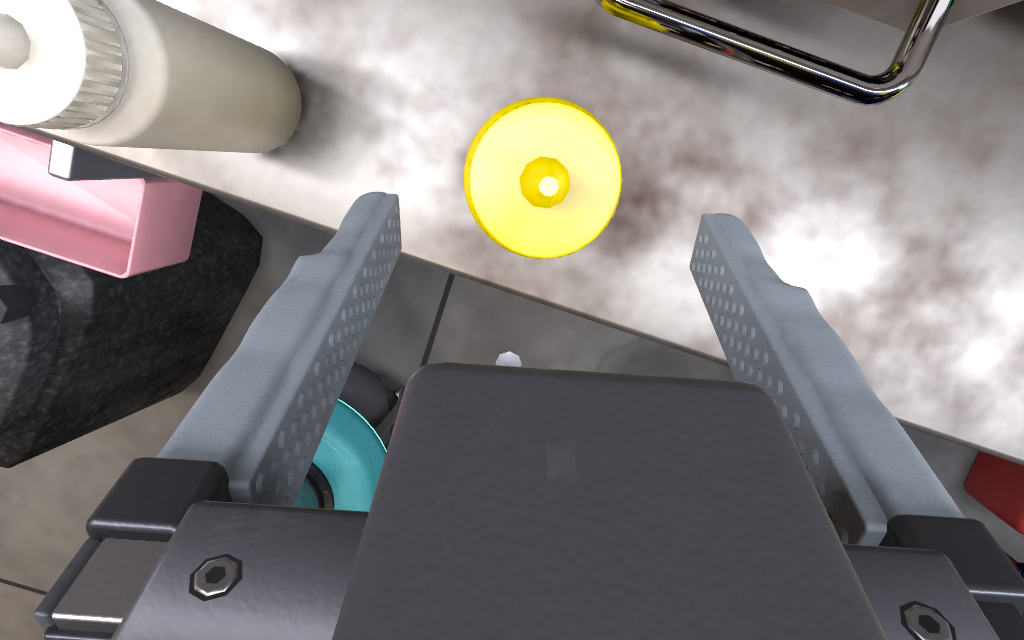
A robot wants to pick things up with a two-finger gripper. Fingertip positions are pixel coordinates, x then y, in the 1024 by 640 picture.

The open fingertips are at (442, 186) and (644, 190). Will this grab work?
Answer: Yes

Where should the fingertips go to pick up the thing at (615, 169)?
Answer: [[481, 255], [609, 98]]

